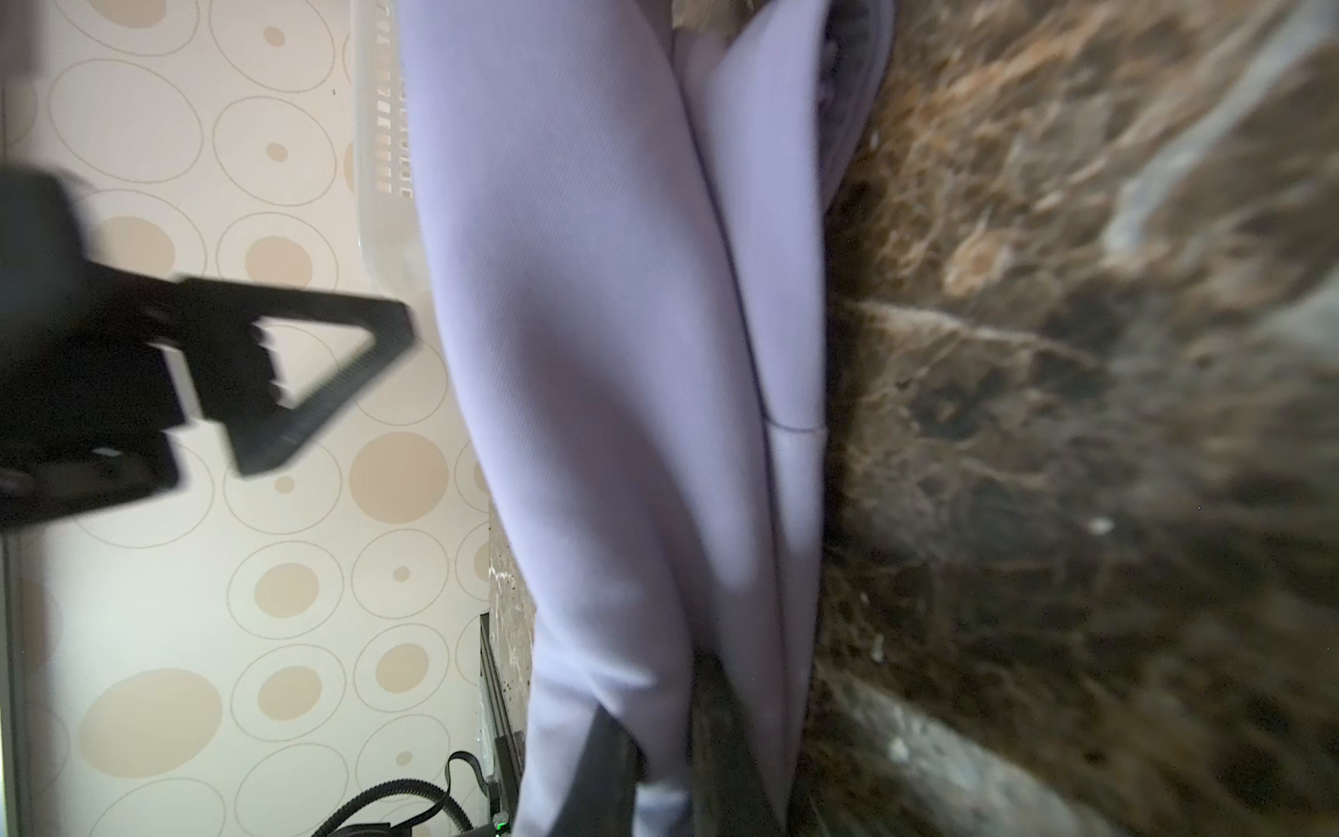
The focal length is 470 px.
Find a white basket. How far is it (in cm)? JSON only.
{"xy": [383, 184], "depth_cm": 33.5}
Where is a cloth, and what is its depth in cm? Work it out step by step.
Position in the image: (630, 309)
Opposite edges: (465, 417), (821, 417)
Apparent span = 821 - 465 = 356 px
Actual span ≈ 5.6 cm
Depth = focal length × actual span / apparent span = 470 × 5.6 / 356 = 7.4 cm
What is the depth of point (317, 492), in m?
0.53
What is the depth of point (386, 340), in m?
0.16
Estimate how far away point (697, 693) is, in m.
0.08
